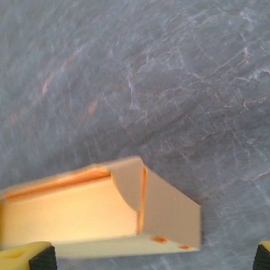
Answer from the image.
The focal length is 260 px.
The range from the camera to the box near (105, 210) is 16.2 cm.
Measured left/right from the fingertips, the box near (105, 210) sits 3.1 cm to the left.
